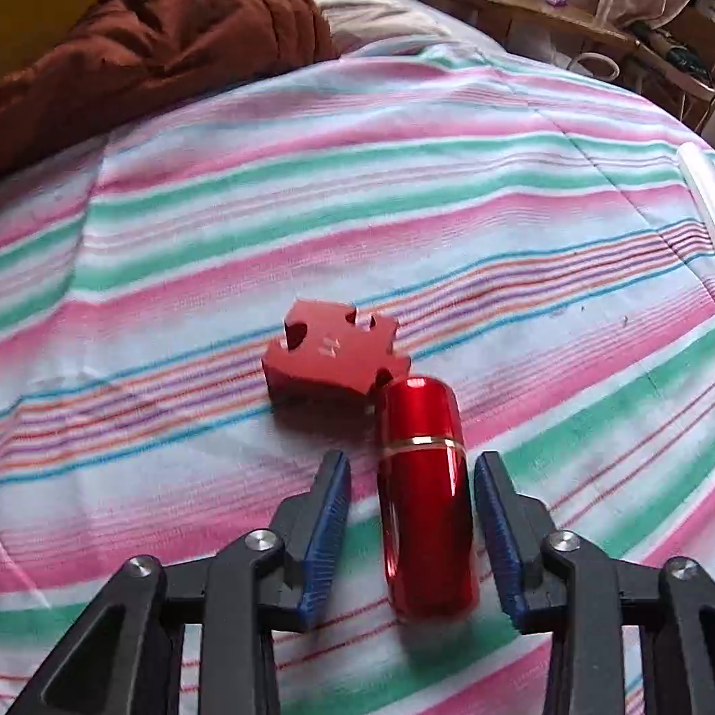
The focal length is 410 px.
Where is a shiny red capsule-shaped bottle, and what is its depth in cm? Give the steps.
Location: (426, 508)
Edge pixels: (380, 501), (469, 493)
Apparent span = √((469 - 380)² + (501 - 493)²) = 89 px
Real span ≈ 2.4 cm
Distance = focal length × real span / apparent span = 410 × 2.4 / 89 = 11.1 cm
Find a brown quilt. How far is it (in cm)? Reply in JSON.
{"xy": [231, 31], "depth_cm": 21.4}
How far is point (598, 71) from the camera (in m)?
0.73
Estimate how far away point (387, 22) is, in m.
0.34
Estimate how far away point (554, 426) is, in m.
0.14
